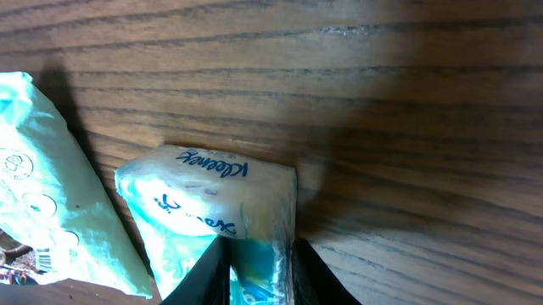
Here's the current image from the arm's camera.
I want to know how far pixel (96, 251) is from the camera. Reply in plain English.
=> I'd say 12.7cm.
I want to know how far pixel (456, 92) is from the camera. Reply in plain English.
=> I'd say 6.2cm.
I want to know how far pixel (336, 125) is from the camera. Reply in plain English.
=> I'd say 7.6cm.
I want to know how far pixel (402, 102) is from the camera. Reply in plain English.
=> I'd say 6.7cm.
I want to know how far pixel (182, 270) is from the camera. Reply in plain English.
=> I'd say 10.3cm.
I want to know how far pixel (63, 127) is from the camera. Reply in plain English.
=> I'd say 10.9cm.
